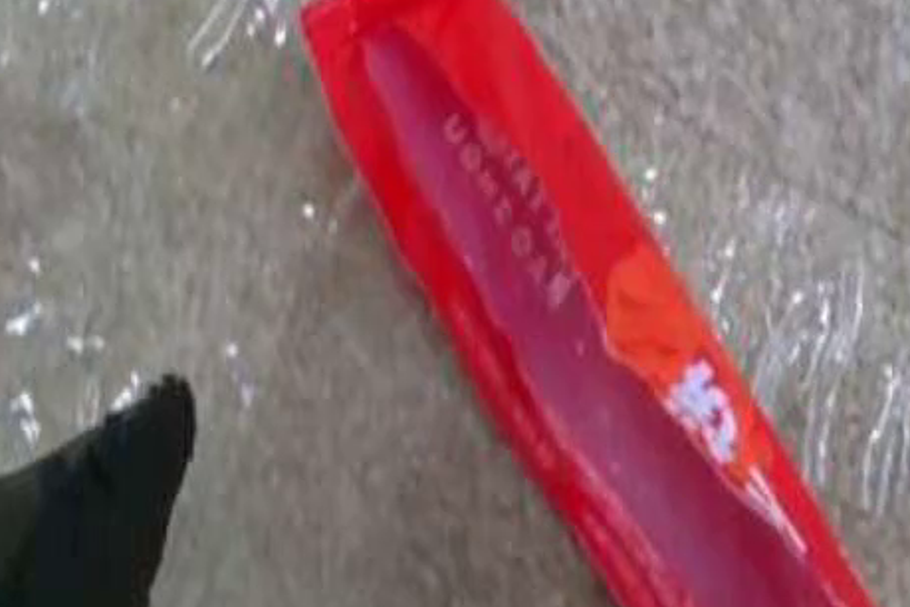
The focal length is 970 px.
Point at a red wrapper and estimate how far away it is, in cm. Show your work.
Pixel: (671, 496)
Opposite edges: (598, 570), (798, 464)
Size in pixels = √((798 − 598)² + (570 − 464)²) = 226 px
True size ≈ 3.6 cm
Depth = focal length × true size / size in pixels = 970 × 3.6 / 226 = 15.5 cm
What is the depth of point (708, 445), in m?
0.15
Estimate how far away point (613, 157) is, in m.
0.18
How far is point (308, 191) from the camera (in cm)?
17.3
